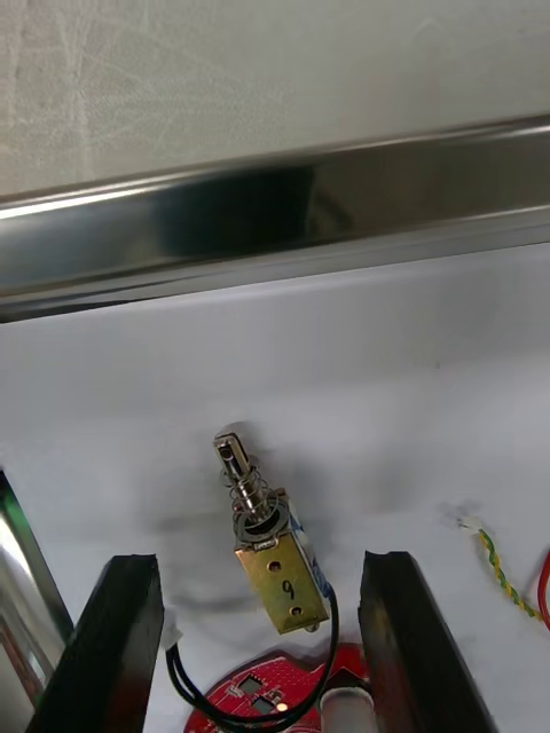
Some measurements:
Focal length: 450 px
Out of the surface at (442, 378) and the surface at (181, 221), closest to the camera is the surface at (181, 221).
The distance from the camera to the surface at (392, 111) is 3.3in.
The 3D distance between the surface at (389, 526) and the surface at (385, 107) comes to 3.8in.
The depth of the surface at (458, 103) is 3.3in.
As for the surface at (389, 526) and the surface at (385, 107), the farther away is the surface at (389, 526).
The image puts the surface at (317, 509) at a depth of 4.5in.
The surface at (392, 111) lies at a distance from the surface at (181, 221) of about 2.0in.
